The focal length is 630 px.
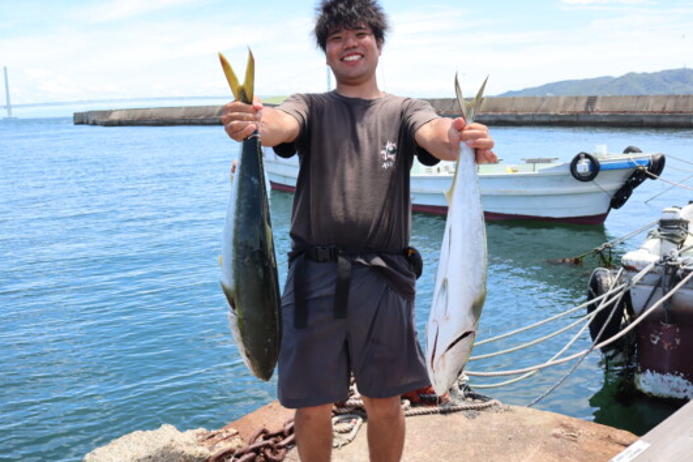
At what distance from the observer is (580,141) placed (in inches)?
1468

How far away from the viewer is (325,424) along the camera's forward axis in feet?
9.50

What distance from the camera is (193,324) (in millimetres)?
9386

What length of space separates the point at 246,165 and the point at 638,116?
153 ft

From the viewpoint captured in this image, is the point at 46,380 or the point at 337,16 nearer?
the point at 337,16

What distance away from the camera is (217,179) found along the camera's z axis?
1069 inches

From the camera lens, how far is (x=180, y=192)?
23521 millimetres

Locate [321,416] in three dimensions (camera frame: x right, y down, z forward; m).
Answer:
(-0.11, 0.85, 2.88)

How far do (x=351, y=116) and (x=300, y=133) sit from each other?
25 cm

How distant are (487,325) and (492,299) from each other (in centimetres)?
125

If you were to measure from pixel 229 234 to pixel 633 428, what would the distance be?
17.1 ft

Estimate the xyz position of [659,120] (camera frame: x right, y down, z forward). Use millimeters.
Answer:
(21464, -7561, 42665)

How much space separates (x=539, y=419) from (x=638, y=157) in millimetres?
12100

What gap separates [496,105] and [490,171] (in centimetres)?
4308

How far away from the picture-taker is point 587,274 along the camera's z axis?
11.6 metres

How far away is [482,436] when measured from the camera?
13.8 ft

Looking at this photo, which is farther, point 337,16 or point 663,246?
point 663,246

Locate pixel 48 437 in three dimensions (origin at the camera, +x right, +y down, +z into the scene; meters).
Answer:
(-2.97, 2.06, 6.33)

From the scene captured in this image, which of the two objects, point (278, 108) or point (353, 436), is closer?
point (278, 108)

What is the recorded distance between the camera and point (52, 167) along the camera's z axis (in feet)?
109

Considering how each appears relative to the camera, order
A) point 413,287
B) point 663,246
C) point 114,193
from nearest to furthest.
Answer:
point 413,287 → point 663,246 → point 114,193

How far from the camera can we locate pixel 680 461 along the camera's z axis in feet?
8.43

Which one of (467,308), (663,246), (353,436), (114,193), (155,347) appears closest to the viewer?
(467,308)
